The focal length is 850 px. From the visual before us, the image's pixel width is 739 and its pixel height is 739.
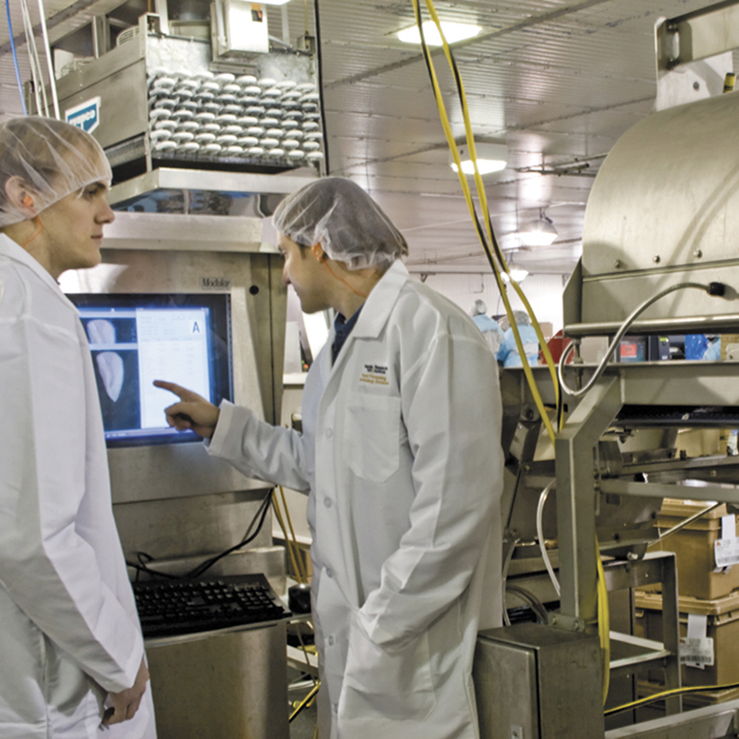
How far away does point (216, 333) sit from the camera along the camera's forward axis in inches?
76.2

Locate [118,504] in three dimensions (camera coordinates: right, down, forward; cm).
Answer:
(-55, 29, 185)

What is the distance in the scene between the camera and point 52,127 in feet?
4.38

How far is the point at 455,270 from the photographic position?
14.6 metres

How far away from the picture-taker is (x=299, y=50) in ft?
5.93

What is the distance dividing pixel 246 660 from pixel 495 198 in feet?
25.4

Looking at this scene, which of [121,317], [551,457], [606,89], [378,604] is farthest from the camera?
[606,89]

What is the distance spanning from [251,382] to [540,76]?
3727 millimetres

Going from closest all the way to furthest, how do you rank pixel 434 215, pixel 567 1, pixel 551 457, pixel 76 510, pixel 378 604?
pixel 76 510 → pixel 378 604 → pixel 551 457 → pixel 567 1 → pixel 434 215

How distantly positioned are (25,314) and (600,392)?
44.2 inches

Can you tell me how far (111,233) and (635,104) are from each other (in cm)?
473

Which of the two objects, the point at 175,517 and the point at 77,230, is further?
the point at 175,517

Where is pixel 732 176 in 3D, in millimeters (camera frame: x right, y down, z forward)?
(689, -366, 1611)

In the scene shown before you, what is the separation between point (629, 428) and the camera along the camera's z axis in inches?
82.0

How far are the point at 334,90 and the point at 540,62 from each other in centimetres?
119

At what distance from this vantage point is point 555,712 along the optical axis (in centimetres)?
137

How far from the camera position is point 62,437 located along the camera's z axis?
3.86ft

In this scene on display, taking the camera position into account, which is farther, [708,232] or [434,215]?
[434,215]

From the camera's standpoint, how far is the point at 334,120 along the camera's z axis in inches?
223

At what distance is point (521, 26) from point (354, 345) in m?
3.14

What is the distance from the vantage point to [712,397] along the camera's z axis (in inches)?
63.1

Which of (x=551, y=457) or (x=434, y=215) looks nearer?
(x=551, y=457)

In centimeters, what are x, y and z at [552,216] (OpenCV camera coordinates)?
(222, -185, 1029)
